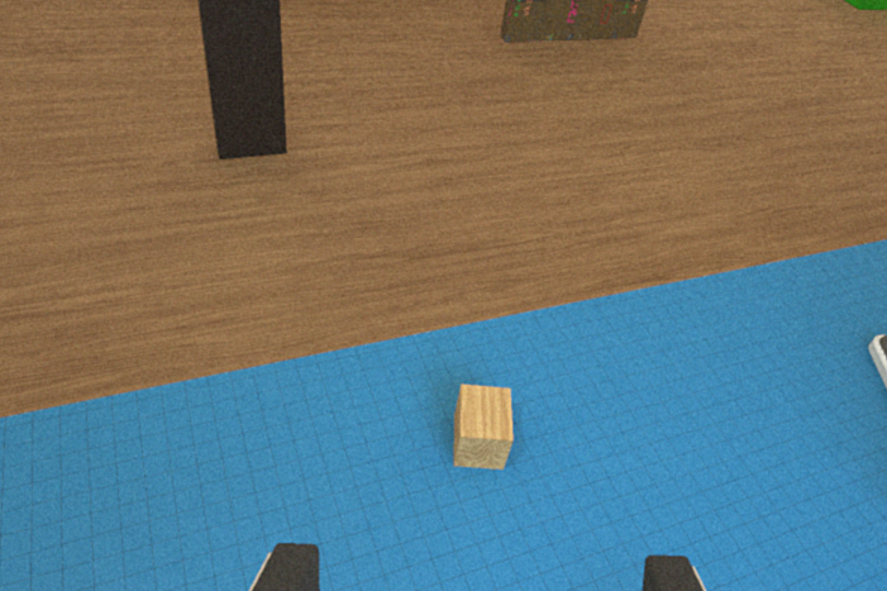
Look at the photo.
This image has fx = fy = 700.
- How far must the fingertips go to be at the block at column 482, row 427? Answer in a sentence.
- The block at column 482, row 427 lies roughly 14 centimeters from the fingertips.
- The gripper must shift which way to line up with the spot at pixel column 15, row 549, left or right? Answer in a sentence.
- To center on the spot at pixel column 15, row 549, the arm must translate left.
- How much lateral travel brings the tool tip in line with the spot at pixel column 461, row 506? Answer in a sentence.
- The TCP must translate sideways to align with the spot at pixel column 461, row 506, by 1 centimeter to the left.
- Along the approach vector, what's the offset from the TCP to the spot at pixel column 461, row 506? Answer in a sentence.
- Projected onto the approach axis, the distance from the fingertips to the spot at pixel column 461, row 506 comes to 13 centimeters.
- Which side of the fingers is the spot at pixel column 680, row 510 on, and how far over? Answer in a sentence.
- Relative to the jaws, the side-to-side position of the spot at pixel column 680, row 510 is 8 centimeters to the right.
